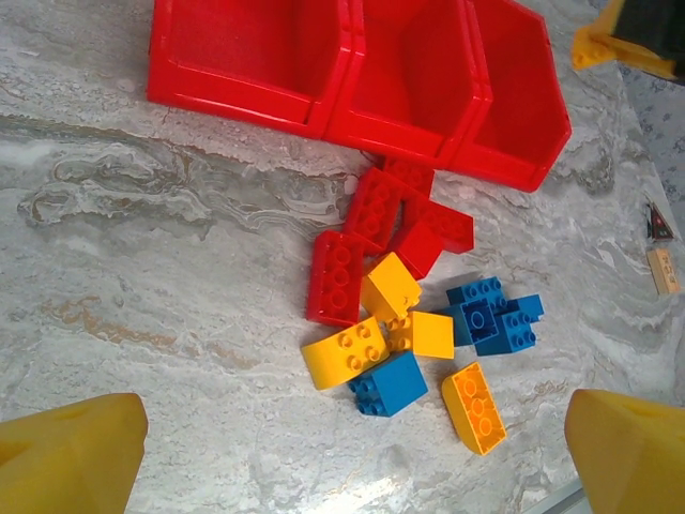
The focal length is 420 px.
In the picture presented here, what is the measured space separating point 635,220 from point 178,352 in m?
0.613

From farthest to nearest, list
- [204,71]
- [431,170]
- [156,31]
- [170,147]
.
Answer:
[431,170]
[170,147]
[204,71]
[156,31]

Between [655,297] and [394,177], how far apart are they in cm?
44.2

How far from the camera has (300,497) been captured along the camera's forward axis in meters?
0.265

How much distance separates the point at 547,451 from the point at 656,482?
370 millimetres

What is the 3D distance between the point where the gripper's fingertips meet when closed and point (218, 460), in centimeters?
19.3

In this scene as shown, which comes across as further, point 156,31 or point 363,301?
point 363,301

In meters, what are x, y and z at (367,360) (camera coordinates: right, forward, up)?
(0.014, 0.293, -0.071)

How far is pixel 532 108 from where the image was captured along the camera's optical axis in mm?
426

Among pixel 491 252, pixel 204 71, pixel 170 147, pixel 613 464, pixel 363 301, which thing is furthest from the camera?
pixel 491 252

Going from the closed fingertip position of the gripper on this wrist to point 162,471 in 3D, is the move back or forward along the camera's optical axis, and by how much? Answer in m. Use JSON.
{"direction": "forward", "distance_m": 0.139}

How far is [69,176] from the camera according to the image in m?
0.248

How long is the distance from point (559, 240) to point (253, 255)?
1.181 ft

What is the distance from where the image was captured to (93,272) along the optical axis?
24.1cm

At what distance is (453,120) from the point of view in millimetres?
351

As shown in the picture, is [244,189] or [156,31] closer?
[156,31]

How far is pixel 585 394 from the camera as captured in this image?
8.6 cm

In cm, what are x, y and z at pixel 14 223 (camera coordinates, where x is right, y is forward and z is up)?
(-18.4, 22.9, 1.9)

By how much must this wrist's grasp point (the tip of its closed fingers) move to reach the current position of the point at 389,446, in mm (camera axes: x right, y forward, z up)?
(29, 212, -102)

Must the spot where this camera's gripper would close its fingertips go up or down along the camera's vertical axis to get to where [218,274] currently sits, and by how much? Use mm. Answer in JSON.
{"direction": "up", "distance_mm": 24}

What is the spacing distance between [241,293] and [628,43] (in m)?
0.323

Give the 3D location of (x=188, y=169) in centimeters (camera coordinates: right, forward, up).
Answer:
(-10.8, 28.6, 6.0)

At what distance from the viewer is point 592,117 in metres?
0.601

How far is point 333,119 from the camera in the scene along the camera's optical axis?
11.98 inches

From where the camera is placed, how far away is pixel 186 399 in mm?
248

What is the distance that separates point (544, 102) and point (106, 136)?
0.388 metres

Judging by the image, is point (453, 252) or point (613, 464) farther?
point (453, 252)
